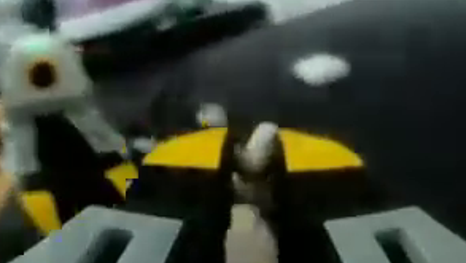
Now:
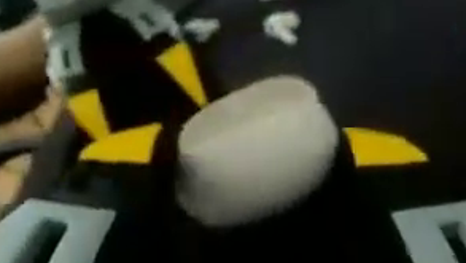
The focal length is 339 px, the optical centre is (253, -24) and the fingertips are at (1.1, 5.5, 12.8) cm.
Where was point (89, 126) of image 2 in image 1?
[40, 222]
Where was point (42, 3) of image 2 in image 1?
[4, 98]
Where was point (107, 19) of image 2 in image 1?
[60, 125]
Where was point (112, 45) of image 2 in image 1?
[64, 151]
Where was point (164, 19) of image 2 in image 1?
[114, 138]
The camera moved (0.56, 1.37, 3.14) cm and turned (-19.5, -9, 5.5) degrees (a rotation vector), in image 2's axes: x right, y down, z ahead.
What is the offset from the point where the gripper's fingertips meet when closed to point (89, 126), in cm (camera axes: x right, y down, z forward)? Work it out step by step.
Match in image 1: (40, 222)
Lens distortion: too large to triangulate
Estimated depth ~ 15.6 cm
Right of the camera ~ -8.9 cm
Down from the camera ~ 8.2 cm
From the fingertips = (right, down, depth) - fingertips = (-8.9, 8.2, 15.6) - (1.1, 5.5, 12.8) = (-10.0, 2.7, 2.8) cm
Is that point where the fingertips would close? no
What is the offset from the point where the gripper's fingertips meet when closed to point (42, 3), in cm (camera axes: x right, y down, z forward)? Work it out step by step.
Match in image 1: (4, 98)
Lens distortion: too large to triangulate
Estimated depth ~ 22.4 cm
Right of the camera ~ -16.3 cm
Down from the camera ~ 2.1 cm
From the fingertips = (right, down, depth) - fingertips = (-16.3, 2.1, 22.4) - (1.1, 5.5, 12.8) = (-17.4, -3.4, 9.6) cm
Is that point where the fingertips would close? no
